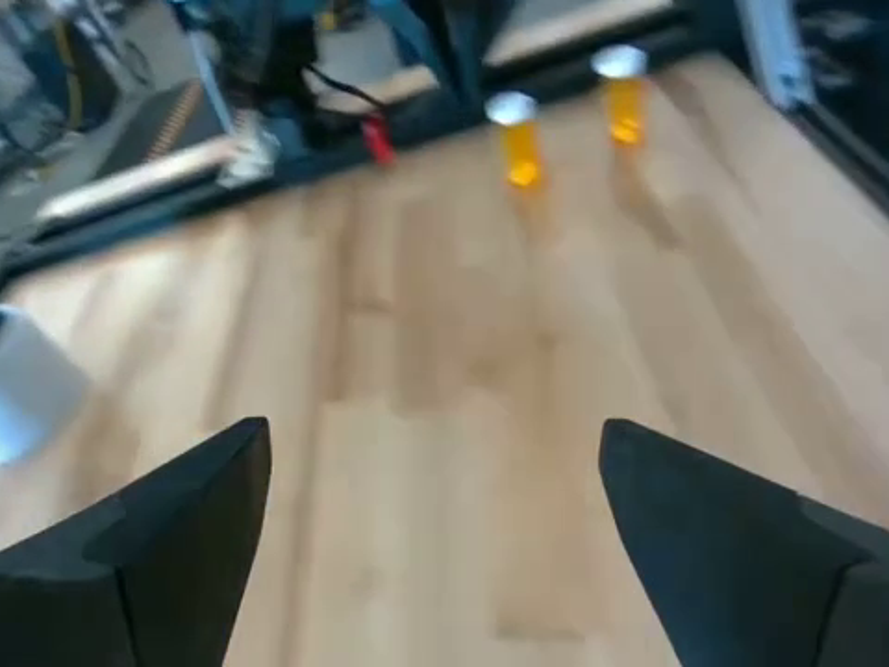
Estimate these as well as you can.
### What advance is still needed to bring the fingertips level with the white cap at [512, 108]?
about 0.34 m

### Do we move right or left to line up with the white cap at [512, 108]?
right

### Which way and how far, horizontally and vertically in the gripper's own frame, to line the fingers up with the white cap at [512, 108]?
right 0.08 m and up 0.06 m

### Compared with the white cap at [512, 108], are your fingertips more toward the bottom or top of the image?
bottom

